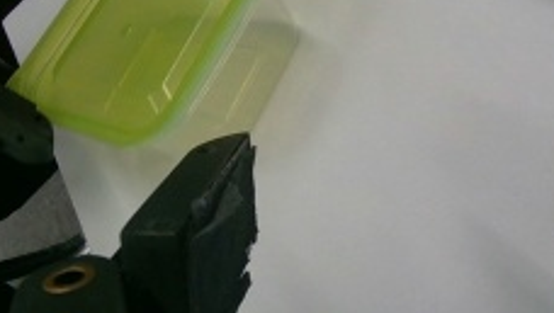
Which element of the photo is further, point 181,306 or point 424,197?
point 424,197

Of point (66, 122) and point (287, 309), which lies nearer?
point (287, 309)

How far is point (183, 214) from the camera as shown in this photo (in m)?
0.08

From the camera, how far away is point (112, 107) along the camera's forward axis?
24.5 centimetres

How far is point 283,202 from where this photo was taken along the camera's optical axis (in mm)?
222

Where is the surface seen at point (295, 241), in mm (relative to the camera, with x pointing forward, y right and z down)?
(210, 8, 33)

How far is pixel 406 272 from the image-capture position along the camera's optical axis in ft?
0.58

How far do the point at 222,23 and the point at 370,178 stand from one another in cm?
9.0

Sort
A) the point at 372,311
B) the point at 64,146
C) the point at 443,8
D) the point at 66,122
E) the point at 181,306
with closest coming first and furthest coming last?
the point at 181,306 → the point at 372,311 → the point at 443,8 → the point at 66,122 → the point at 64,146

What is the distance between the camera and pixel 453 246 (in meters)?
0.17

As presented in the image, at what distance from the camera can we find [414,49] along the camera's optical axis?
8.56 inches

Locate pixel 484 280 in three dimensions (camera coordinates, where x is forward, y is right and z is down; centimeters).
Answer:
(15.9, 6.5, 3.9)

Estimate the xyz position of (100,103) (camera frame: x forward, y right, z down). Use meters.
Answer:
(0.253, -0.078, -0.024)

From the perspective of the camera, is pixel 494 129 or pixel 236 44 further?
pixel 236 44

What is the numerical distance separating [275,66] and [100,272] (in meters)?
0.20

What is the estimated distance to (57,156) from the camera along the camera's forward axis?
1.121 ft

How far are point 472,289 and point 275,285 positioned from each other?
0.252ft

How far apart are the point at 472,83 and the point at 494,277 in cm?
7.5

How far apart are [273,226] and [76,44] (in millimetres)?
157

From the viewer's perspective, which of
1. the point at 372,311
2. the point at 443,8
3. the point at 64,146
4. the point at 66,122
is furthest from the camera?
the point at 64,146

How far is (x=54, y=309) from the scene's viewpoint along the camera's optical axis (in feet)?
0.23

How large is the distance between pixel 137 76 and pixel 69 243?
1.31 metres

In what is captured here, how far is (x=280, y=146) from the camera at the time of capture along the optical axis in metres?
0.24
